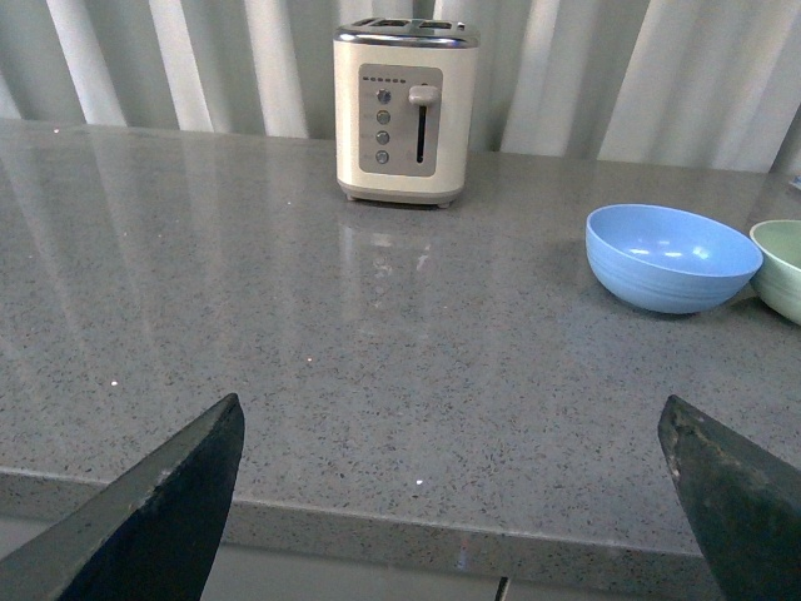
the blue bowl at 671,256 L/R	right
the green bowl at 784,267 left-right offset (inches)	right: 11.1
axial distance tip to the blue bowl at 671,256 (inches)	13.2
